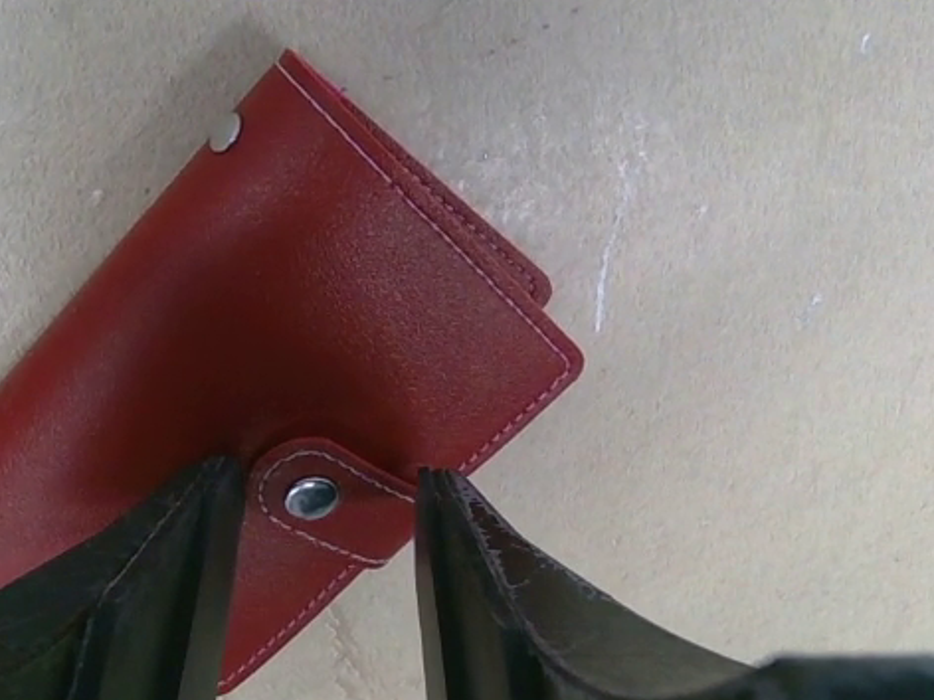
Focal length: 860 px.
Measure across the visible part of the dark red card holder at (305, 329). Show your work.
True span ≈ 7.4 cm
Opposite edges: (83, 285), (391, 555)
Span in pixels = √((391 − 83)² + (555 − 285)²) = 410 px
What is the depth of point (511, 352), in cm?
15.0
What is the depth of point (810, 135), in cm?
17.5
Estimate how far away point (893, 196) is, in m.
0.189
